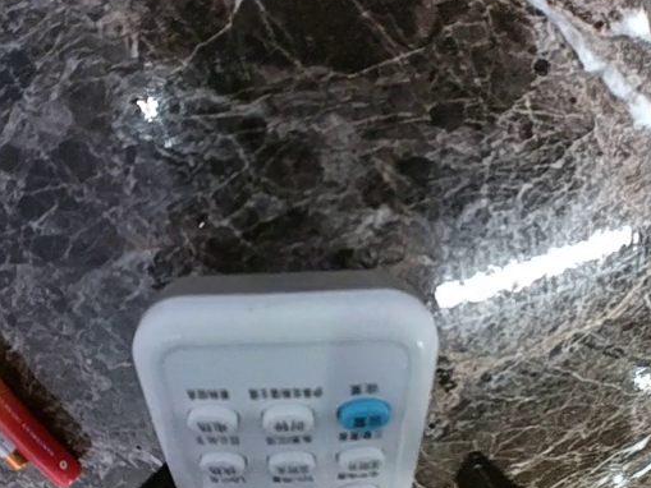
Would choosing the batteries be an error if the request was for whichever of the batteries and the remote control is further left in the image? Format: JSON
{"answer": "no"}
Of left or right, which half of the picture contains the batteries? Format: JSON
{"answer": "left"}
